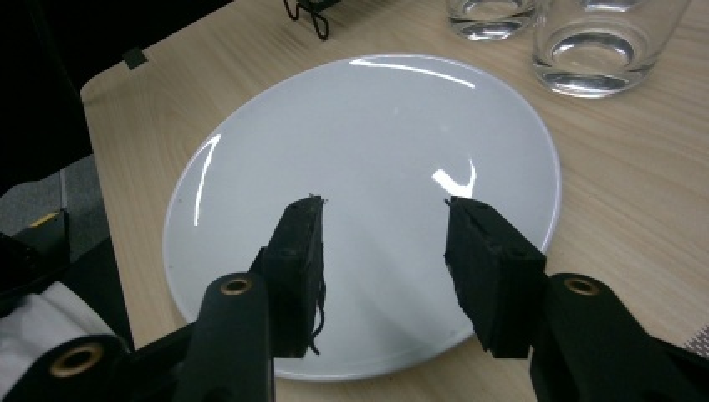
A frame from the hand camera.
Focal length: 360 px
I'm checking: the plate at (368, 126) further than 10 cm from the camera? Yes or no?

yes

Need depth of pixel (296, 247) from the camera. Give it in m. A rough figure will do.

0.08 m

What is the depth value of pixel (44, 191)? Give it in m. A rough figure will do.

1.44 m

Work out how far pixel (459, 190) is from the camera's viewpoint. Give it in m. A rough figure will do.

0.19 m

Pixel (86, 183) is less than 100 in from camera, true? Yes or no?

yes

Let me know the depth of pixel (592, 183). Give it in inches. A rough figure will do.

7 in

